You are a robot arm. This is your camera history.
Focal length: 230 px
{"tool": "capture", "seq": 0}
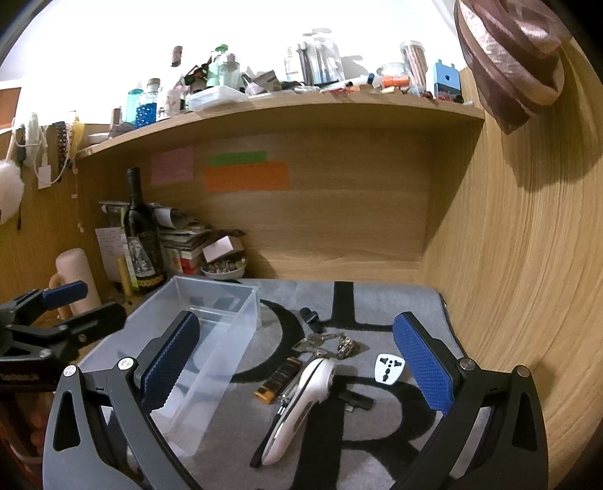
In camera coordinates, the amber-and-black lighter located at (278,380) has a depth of 258 mm.
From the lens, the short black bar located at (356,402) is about 223 mm away.
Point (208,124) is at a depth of 306 mm.
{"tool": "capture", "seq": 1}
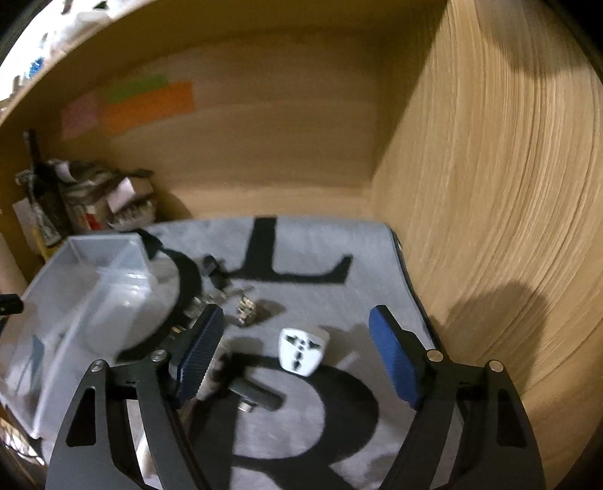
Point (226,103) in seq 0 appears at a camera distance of 250 mm.
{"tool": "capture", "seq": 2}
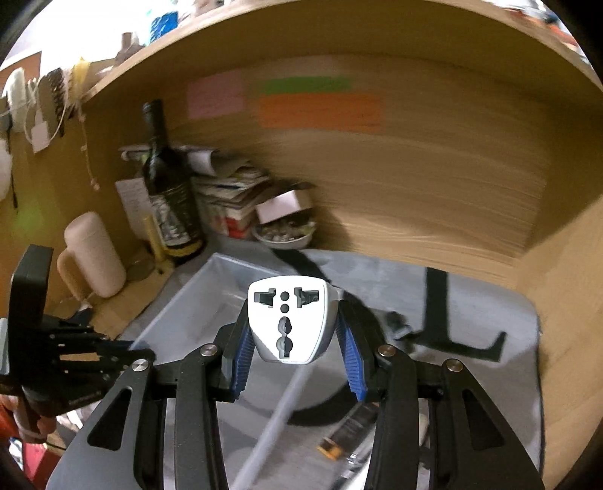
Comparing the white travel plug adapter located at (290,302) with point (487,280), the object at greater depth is point (487,280).
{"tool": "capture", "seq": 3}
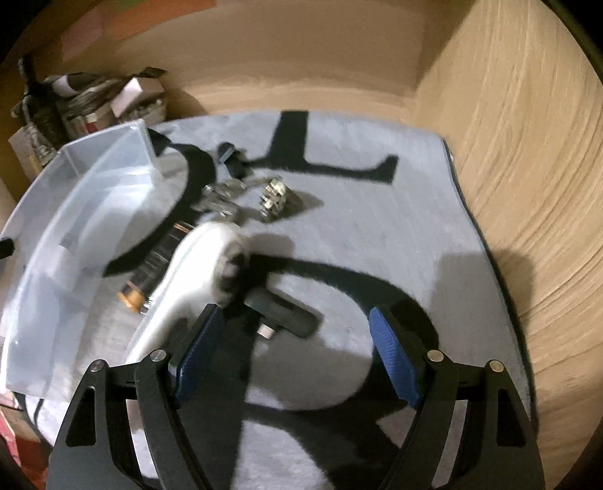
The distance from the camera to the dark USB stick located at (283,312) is 135 mm.
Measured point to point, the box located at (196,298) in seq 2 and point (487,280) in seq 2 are 513 mm apart.
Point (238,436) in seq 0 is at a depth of 186 mm.
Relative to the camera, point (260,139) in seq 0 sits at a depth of 471 mm.
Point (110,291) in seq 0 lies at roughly 468 mm from the camera.
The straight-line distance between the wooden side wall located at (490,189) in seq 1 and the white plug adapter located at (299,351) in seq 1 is 196 mm.
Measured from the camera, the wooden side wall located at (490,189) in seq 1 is 124 mm away.
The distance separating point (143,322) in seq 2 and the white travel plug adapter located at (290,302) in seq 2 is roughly 309 mm.
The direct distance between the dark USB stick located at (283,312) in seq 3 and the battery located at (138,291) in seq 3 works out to 103 mm.
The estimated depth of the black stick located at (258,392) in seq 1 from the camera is 167 mm.
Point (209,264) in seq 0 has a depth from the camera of 502 mm.
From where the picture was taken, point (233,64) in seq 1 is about 283 mm away.
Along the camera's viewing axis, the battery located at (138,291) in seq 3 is 135 mm out.
